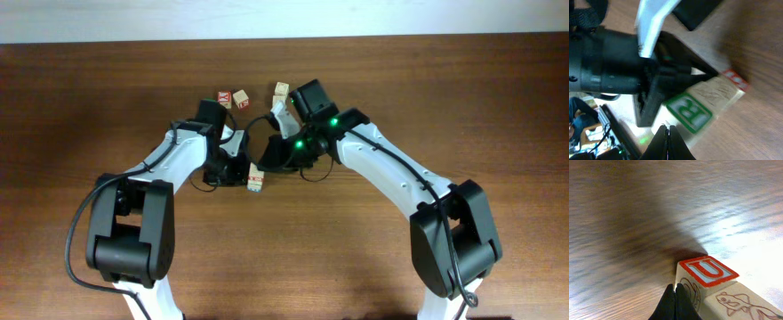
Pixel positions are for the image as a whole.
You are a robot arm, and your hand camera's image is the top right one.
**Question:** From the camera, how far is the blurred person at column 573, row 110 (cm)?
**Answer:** It's about 132.3 cm away.

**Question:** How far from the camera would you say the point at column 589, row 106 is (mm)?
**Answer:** About 1393 mm.

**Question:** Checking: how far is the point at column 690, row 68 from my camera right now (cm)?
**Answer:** Roughly 11.2 cm.

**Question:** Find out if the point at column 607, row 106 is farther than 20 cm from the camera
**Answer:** Yes.

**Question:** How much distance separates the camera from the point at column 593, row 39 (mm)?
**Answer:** About 106 mm.

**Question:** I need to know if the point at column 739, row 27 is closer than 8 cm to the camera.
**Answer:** No.

